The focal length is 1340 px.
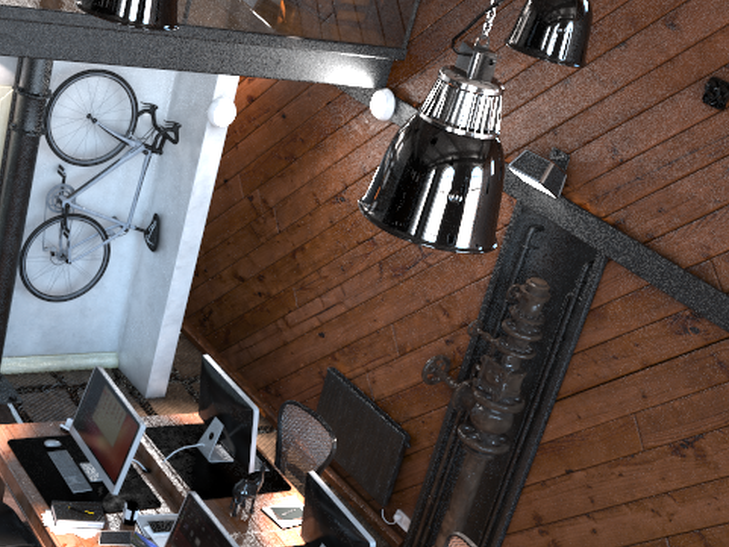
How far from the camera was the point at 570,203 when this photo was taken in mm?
8208

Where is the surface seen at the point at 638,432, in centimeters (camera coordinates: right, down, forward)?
(160, 93, 787)

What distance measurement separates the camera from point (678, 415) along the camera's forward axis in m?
7.64

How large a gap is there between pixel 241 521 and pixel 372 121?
3.26 meters

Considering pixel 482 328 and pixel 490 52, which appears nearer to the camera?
pixel 490 52

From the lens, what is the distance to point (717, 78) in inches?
291

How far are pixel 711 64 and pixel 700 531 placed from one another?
8.42ft

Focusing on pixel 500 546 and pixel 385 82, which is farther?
pixel 385 82

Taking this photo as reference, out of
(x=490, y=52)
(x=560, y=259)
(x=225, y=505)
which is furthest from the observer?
(x=560, y=259)

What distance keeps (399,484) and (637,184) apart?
2.97 meters

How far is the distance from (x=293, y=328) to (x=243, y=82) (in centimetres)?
212

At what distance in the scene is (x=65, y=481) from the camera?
25.7 ft

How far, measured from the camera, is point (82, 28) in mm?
8123

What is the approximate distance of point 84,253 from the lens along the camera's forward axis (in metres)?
10.0

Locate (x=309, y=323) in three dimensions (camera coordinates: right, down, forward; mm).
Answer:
(-426, 391, 10445)

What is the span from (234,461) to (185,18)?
281cm

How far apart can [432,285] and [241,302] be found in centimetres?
244

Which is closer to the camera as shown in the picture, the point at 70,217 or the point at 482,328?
the point at 482,328

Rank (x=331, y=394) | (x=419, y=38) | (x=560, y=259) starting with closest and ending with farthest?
1. (x=560, y=259)
2. (x=419, y=38)
3. (x=331, y=394)

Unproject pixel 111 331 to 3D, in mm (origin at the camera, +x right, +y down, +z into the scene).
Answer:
(-2056, 467, 10828)

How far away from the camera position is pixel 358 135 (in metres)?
9.93

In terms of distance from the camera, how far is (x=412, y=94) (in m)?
9.44

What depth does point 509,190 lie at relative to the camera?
339 inches
